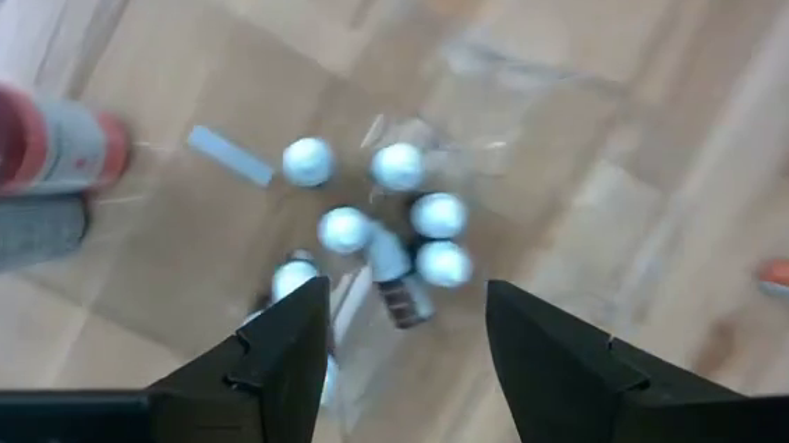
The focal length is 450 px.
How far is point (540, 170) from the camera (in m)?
0.22
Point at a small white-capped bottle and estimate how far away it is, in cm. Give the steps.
Location: (342, 229)
Edge pixels: (318, 230), (368, 230)
Size in the image = 368 − 318 = 50 px
Actual size ≈ 1.9 cm
Distance from the camera = focal length × actual size / size in the image = 450 × 1.9 / 50 = 17.1 cm
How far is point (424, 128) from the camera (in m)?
0.21
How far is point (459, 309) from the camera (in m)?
0.22
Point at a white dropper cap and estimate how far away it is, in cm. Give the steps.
Location: (397, 162)
Edge pixels: (371, 167), (424, 167)
Size in the image = 424 − 371 = 53 px
Actual size ≈ 2.4 cm
Distance from the camera = focal length × actual size / size in the image = 450 × 2.4 / 53 = 20.4 cm
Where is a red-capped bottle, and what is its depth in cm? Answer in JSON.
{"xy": [14, 144], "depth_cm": 13.2}
